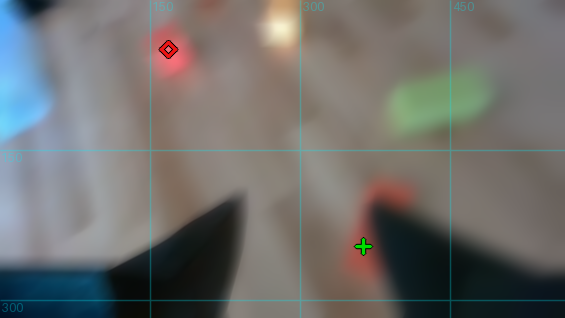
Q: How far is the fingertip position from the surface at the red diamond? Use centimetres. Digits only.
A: 24.3
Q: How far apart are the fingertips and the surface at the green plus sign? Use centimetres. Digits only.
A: 9.4
